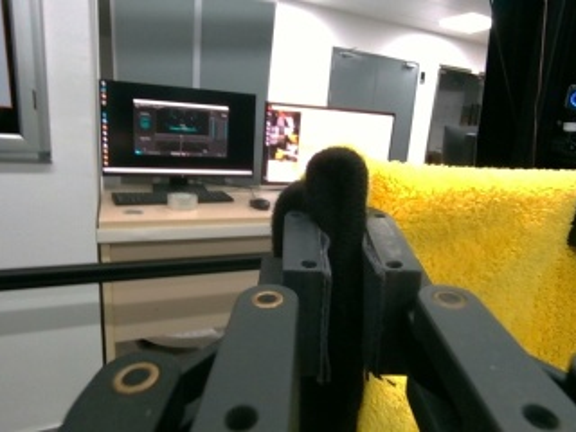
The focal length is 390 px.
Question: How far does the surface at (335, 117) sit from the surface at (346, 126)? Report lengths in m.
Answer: roughly 0.07 m

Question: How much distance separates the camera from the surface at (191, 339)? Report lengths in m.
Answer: roughly 1.75 m

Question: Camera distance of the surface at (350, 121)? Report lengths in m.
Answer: roughly 1.77 m

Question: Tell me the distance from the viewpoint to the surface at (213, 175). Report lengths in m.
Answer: roughly 1.68 m

